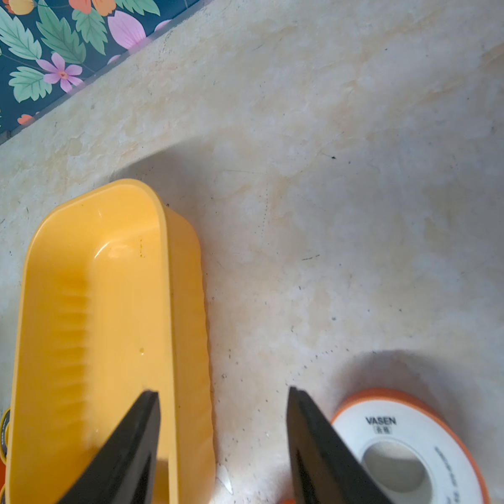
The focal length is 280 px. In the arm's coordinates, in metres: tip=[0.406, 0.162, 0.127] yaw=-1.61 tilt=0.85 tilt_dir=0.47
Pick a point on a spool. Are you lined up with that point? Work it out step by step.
Spool: pixel (438, 478)
Where the gripper would land if it went straight down: (296, 366)
Error right in the image ≈ 0.069 m
Error up in the image ≈ -0.041 m
Image right, in the arm's axes = (cos(yaw), sin(yaw)) = (cos(-1.61), sin(-1.61)) = (-0.039, -0.999)
Image up, in the arm's axes = (-sin(yaw), cos(yaw)) = (0.999, -0.039)
Move = error right × image right + error up × image up = 0.069 × (-0.039, -0.999) + (-0.041) × (0.999, -0.039) = (-0.044, -0.067) m
Target = tip + move = (0.406, 0.162) + (-0.044, -0.067) = (0.362, 0.095) m
Distance to move = √((-0.044)² + (-0.067)²) = 0.080 m
Lined up (within 0.02 m)? 0.080 ≥ 0.02, so no
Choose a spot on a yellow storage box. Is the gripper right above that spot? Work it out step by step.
Yellow storage box: pixel (113, 322)
Where the gripper would land if it went straight down: (296, 366)
Error right in the image ≈ -0.171 m
Error up in the image ≈ 0.026 m
Image right, in the arm's axes = (cos(yaw), sin(yaw)) = (cos(-1.61), sin(-1.61)) = (-0.039, -0.999)
Image up, in the arm's axes = (-sin(yaw), cos(yaw)) = (0.999, -0.039)
Move = error right × image right + error up × image up = -0.171 × (-0.039, -0.999) + 0.026 × (0.999, -0.039) = (0.033, 0.170) m
Target = tip + move = (0.406, 0.162) + (0.033, 0.170) = (0.439, 0.332) m
Distance to move = √(0.033² + 0.170²) = 0.173 m
Lined up (within 0.02 m)? 0.173 ≥ 0.02, so no
